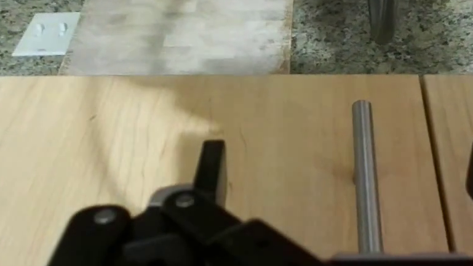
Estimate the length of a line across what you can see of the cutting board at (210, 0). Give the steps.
Actual span: about 37.9 cm
Edges: (84, 1), (293, 0)
Span in pixels = sqrt((293 - 84)^2 + (1 - 0)^2) = 209 px
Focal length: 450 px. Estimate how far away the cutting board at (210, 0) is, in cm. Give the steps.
Distance from the camera = focal length * actual span / span in pixels = 450 * 37.9 / 209 = 81.6 cm
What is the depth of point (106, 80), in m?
0.349
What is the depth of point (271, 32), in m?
0.738
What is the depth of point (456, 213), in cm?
25.6
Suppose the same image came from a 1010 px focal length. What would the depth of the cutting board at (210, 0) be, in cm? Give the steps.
Distance from the camera = focal length * actual span / span in pixels = 1010 * 37.9 / 209 = 183.2 cm
